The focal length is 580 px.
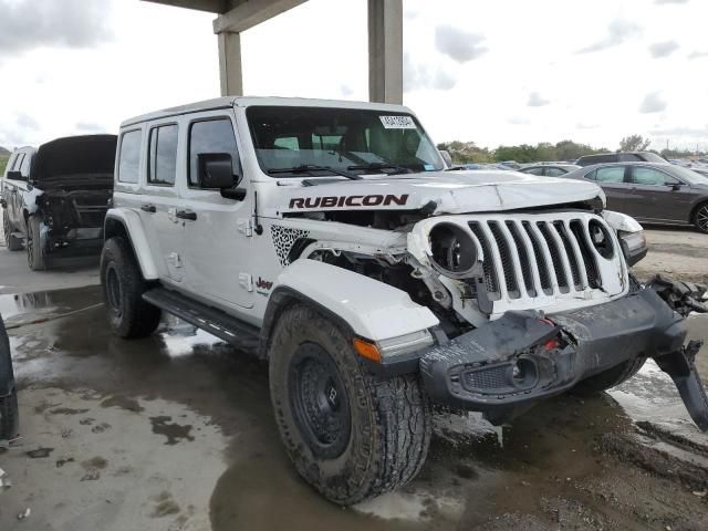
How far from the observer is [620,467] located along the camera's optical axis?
2.96 m

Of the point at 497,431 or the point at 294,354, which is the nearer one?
the point at 294,354

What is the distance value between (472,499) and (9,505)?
7.12 feet

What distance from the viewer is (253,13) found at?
1129 cm

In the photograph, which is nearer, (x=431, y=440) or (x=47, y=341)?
(x=431, y=440)

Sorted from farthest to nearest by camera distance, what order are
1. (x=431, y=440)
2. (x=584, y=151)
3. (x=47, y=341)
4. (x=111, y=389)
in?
(x=584, y=151), (x=47, y=341), (x=111, y=389), (x=431, y=440)

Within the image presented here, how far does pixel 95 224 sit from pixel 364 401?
7.16 metres

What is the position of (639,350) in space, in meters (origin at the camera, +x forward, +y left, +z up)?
(2.58, -1.28, -0.38)

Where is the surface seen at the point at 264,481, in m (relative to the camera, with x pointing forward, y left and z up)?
(2.88, 0.44, -1.08)

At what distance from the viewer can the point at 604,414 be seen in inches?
140

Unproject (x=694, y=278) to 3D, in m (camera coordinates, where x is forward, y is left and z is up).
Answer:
(7.01, -4.14, -0.15)

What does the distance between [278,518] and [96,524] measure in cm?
80

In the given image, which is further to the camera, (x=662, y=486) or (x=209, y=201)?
(x=209, y=201)

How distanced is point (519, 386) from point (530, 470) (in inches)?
37.5

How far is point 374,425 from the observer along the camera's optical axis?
2344mm

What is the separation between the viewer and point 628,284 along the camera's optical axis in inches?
115

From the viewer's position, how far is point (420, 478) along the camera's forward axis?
114 inches

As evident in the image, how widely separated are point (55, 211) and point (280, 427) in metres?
6.64

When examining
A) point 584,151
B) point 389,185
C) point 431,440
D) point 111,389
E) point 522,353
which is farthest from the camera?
point 584,151

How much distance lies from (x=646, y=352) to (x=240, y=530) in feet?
6.55

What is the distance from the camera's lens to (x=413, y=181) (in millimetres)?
2971

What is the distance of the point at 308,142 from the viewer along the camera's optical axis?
3660 mm

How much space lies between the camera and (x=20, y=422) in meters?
3.56
